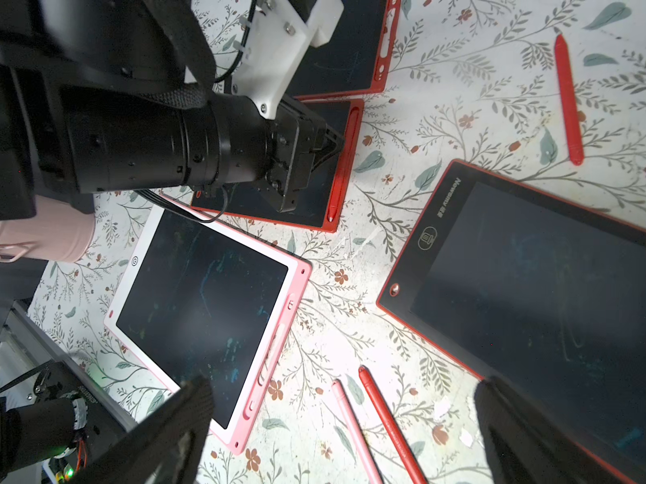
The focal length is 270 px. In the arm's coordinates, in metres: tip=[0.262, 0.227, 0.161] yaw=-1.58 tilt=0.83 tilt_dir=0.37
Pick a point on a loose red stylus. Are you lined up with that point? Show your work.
Loose red stylus: pixel (386, 415)
Where the gripper would land if lowered straight down: (415, 354)
Error right in the image ≈ -0.027 m
Error up in the image ≈ -0.045 m
Image right, in the arm's axes = (cos(yaw), sin(yaw)) = (cos(-1.58), sin(-1.58)) = (-0.009, -1.000)
Image up, in the arm's axes = (-sin(yaw), cos(yaw)) = (1.000, -0.009)
Move = error right * image right + error up * image up = -0.027 * (-0.009, -1.000) + (-0.045) * (1.000, -0.009) = (-0.045, 0.027) m
Goal = tip + move = (0.262, 0.227) + (-0.045, 0.027) = (0.217, 0.254) m
Distance to move = sqrt((-0.045)^2 + 0.027^2) = 0.052 m
Lined up (within 0.02 m)? 0.052 >= 0.02, so no
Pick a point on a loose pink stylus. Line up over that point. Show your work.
Loose pink stylus: pixel (353, 419)
Where the gripper would land if lowered straight down: (415, 354)
Error right in the image ≈ -0.056 m
Error up in the image ≈ -0.052 m
Image right, in the arm's axes = (cos(yaw), sin(yaw)) = (cos(-1.58), sin(-1.58)) = (-0.009, -1.000)
Image up, in the arm's axes = (-sin(yaw), cos(yaw)) = (1.000, -0.009)
Move = error right * image right + error up * image up = -0.056 * (-0.009, -1.000) + (-0.052) * (1.000, -0.009) = (-0.051, 0.056) m
Goal = tip + move = (0.262, 0.227) + (-0.051, 0.056) = (0.211, 0.283) m
Distance to move = sqrt((-0.051)^2 + 0.056^2) = 0.076 m
Already lined up (within 0.02 m)? 0.076 >= 0.02, so no
